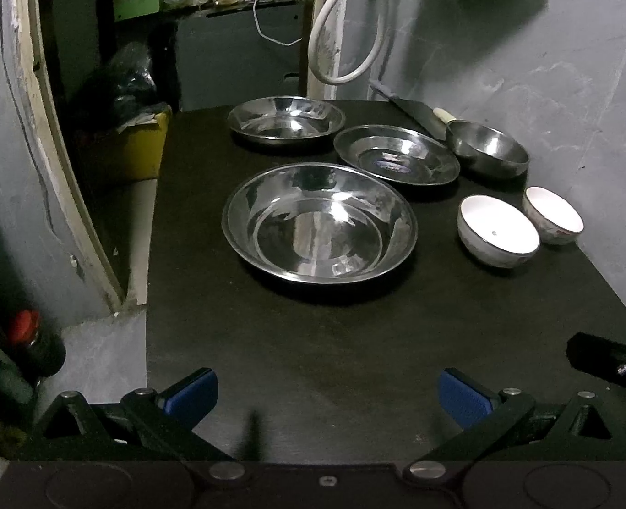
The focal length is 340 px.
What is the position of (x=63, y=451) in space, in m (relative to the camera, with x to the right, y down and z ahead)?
(-0.057, 0.041, 0.051)

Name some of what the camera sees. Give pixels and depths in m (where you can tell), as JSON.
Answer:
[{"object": "white hose", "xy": [315, 40], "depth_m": 0.593}, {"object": "yellow bin", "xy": [132, 147], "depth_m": 1.485}, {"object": "black table", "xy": [324, 340], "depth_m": 0.231}, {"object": "steel bowl", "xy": [487, 146]}, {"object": "knife", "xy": [416, 111], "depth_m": 0.573}]

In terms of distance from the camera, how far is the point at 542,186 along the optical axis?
39.2 cm

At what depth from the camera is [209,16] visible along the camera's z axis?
864 mm

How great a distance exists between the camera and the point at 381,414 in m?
0.19

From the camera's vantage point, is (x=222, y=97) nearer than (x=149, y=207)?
Yes

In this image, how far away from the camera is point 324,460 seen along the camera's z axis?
0.559ft

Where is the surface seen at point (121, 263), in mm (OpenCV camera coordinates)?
(-721, 19, 1148)

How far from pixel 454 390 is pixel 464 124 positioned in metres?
0.44

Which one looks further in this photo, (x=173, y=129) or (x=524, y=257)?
(x=173, y=129)

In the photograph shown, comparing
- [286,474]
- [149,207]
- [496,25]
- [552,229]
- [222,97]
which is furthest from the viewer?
[149,207]

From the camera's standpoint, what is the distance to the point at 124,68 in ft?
4.32

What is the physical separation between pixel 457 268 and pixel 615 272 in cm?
23.1

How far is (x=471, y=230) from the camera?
10.92 inches

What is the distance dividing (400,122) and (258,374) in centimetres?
47.8

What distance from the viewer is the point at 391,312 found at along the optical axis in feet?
0.83

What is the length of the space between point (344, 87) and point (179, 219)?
0.66 m

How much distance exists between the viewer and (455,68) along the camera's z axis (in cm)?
50.7
